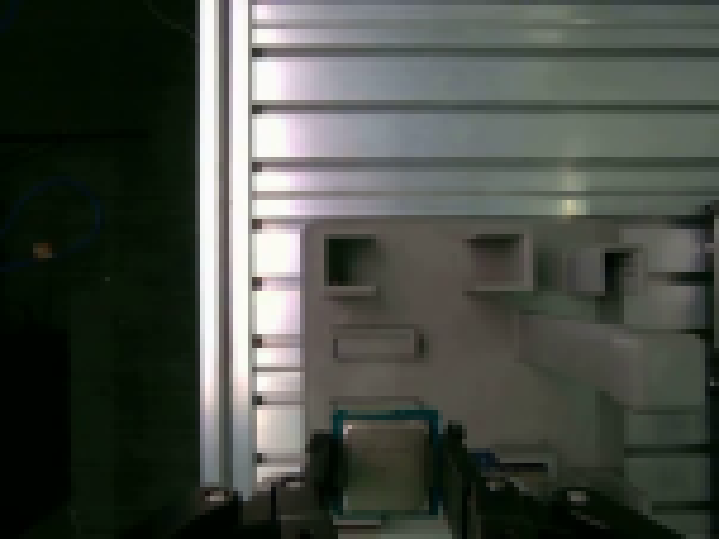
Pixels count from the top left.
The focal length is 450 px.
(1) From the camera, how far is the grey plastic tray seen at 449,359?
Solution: 29.9 centimetres
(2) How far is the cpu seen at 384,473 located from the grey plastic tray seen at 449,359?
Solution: 16.0 centimetres
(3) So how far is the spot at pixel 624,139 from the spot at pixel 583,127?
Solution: 3.0 centimetres
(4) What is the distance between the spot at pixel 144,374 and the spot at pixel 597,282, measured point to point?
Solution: 114.2 centimetres
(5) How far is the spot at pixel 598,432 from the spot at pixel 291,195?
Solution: 26.5 centimetres
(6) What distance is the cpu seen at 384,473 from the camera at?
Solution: 14.8 centimetres
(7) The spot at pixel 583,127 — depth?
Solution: 31.0 centimetres
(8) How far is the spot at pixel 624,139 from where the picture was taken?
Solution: 31.0 centimetres
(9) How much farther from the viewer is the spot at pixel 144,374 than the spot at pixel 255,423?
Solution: 83.2 centimetres
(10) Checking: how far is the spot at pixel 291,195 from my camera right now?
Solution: 30.8 centimetres
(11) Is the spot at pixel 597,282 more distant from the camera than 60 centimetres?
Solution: no
